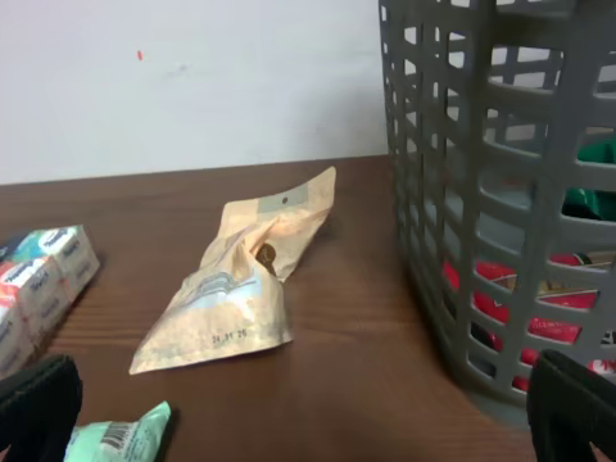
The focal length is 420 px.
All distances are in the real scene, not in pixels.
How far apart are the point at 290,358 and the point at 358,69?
16.04 inches

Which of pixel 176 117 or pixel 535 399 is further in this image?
pixel 176 117

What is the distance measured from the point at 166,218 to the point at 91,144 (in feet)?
0.693

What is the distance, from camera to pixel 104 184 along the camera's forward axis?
0.612m

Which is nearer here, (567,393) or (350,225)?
(567,393)

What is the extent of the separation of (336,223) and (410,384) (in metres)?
0.220

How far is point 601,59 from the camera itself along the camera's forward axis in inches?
5.06

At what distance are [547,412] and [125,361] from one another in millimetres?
308

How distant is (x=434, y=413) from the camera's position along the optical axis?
0.272 m

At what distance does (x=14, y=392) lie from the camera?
6.9 cm

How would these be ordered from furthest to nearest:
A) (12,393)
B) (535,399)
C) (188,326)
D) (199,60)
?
(199,60), (188,326), (535,399), (12,393)

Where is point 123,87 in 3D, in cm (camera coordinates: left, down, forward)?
(25.7, -20.0, 56.2)

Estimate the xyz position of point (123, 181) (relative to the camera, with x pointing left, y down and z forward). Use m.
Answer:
(0.280, -0.075, 0.612)

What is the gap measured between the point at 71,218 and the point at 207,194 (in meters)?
0.180

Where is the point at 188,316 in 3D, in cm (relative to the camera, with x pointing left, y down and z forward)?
(9.0, 6.4, 30.4)

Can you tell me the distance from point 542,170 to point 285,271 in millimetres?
263

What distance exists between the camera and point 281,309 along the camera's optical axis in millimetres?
321

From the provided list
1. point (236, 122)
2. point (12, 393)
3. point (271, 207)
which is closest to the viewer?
point (12, 393)

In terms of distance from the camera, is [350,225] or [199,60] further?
[199,60]

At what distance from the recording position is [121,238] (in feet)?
1.562

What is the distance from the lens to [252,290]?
0.303 metres

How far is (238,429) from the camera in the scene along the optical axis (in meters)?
0.267

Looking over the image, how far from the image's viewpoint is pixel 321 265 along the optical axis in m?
0.413
